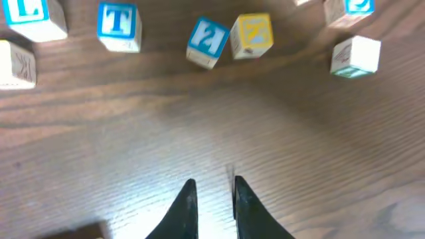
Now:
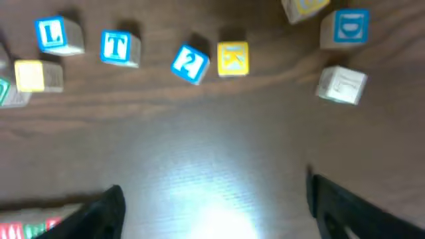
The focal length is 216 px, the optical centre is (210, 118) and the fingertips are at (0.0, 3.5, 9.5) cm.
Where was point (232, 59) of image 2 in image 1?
[255, 32]
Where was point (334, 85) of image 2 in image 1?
[356, 53]
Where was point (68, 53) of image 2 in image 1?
[43, 38]
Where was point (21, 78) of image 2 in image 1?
out of view
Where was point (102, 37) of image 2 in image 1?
[99, 11]
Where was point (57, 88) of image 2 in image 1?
[27, 83]
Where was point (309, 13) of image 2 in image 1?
out of view
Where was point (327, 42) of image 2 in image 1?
[334, 19]
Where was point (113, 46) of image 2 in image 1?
[114, 21]
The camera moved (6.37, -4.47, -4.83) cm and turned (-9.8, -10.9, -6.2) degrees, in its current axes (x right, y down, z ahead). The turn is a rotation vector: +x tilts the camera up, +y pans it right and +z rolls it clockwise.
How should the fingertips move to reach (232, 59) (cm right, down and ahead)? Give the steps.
Match in image 1: (255, 32)
Lens distortion: small
Corrected for the turn = (255, 32) rotated by (9.8, 10.9, 6.2) degrees = (320, -14)
Shift in x = 320 − 232 = 88 px
Pixels from centre = 320 − 210 = 110 px
Depth = (focal length × move right − pixels from centre × move ahead) ÷ shift = (216 × 6.37 − 110 × (-4.83)) ÷ 88 = (1375.92 − (-531.3)) ÷ 88 = 1907.22 ÷ 88 = 21.7 cm
Right of the camera = (x − centre x) × depth ÷ focal length = (232 − 210) × 21.7 ÷ 216 = 2.2 cm
Down from the camera = (y − centre y) × depth ÷ focal length = (59 − 118) × 21.7 ÷ 216 = -5.9 cm
Offset = (right, down, depth) − fingertips = (2.2, -5.9, 21.7) − (0.0, 3.5, 9.5) = (2.2, -9.4, 12.2) cm
Would the fingertips close on that exact spot? no
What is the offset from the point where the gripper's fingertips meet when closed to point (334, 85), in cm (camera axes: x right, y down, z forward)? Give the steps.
Match in image 1: (356, 53)
Lens distortion: small
Corrected for the turn = (356, 53) rotated by (9.8, 10.9, 6.2) degrees = (451, 17)
Shift in x = 451 − 334 = 117 px
Pixels from centre = 451 − 210 = 241 px
Depth = (focal length × move right − pixels from centre × move ahead) ÷ shift = (216 × 6.37 − 241 × (-4.83)) ÷ 117 = (1375.92 − (-1164.03)) ÷ 117 = 2539.95 ÷ 117 = 21.7 cm
Right of the camera ≈ 12.6 cm
Down from the camera ≈ -3.4 cm
Offset = (right, down, depth) − fingertips = (12.6, -3.4, 21.7) − (0.0, 3.5, 9.5) = (12.6, -6.9, 12.2) cm
Would the fingertips close on that exact spot? no
